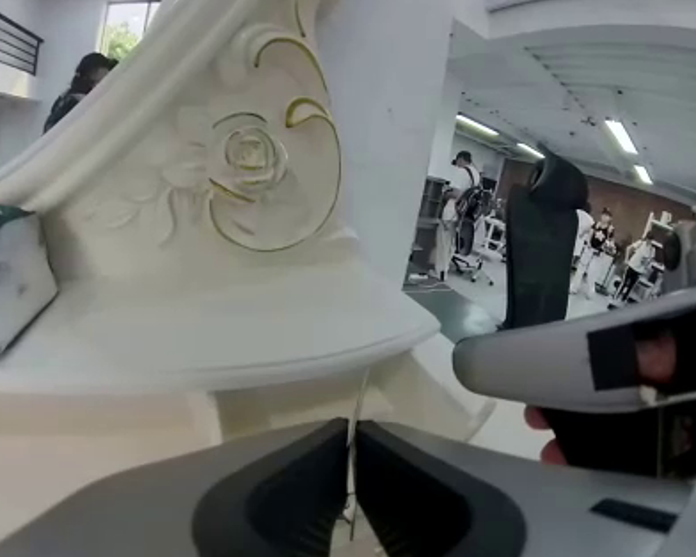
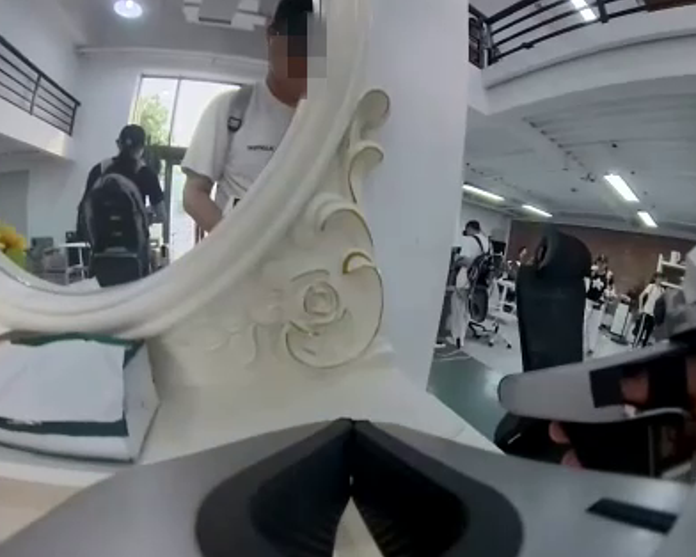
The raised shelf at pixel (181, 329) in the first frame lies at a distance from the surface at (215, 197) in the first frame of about 11 centimetres.
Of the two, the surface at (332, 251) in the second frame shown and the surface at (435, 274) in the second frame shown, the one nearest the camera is the surface at (332, 251) in the second frame shown.
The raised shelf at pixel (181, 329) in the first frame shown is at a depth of 14 centimetres.
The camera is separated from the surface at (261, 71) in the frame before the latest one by 17 centimetres.
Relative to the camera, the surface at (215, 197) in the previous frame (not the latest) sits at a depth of 19 centimetres.
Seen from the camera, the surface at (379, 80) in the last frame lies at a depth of 29 centimetres.
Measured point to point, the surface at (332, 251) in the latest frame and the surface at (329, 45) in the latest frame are 21 centimetres apart.
